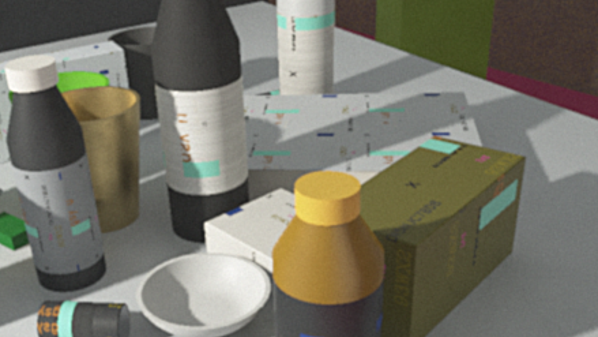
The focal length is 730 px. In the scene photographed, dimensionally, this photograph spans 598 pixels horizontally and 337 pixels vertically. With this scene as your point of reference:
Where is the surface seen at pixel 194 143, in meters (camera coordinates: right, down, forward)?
(-0.071, -0.017, 0.494)

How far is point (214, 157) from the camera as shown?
1.642 feet

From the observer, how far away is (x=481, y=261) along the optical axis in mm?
468

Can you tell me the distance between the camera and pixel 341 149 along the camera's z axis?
0.596 meters

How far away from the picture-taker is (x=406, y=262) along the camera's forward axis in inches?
15.52

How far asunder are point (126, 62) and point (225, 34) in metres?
0.272

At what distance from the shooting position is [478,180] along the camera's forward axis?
45.1 cm

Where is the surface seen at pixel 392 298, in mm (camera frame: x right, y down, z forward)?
(51, 71, 409)

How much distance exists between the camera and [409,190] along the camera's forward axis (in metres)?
0.442

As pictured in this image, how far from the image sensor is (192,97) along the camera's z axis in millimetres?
480

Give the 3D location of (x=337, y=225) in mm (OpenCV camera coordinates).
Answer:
(17, 26, 339)

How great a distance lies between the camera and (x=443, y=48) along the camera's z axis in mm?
2121

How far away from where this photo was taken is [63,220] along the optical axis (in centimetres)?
45.1
